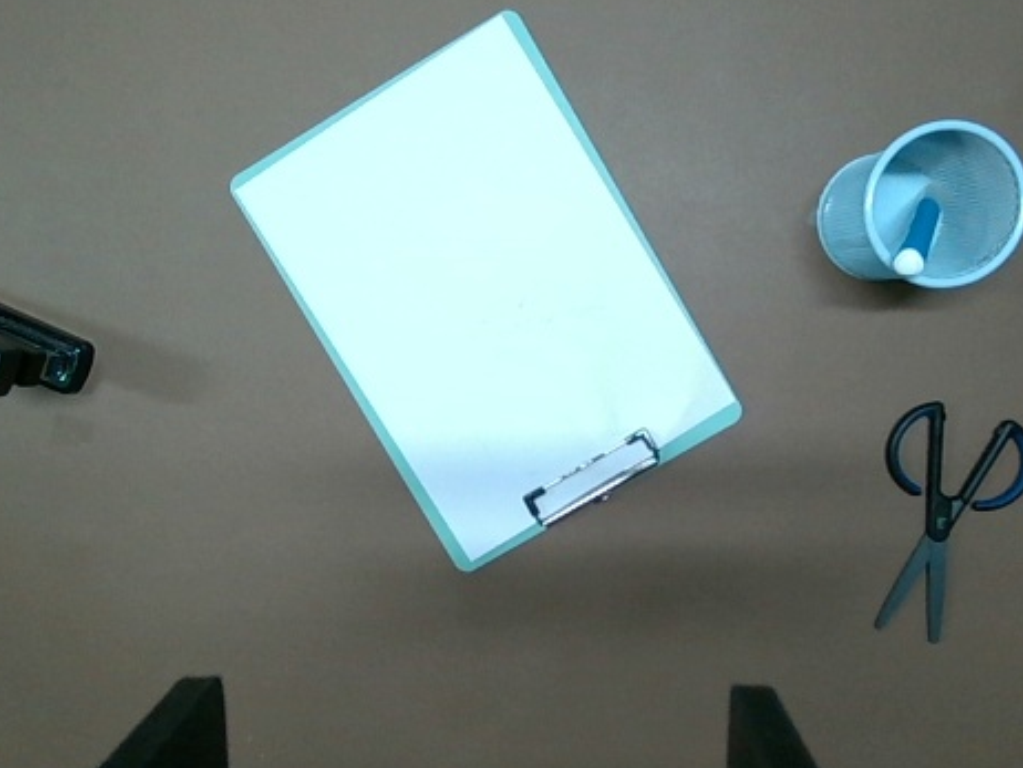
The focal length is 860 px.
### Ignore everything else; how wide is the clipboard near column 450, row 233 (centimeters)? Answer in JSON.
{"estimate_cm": 22.0}

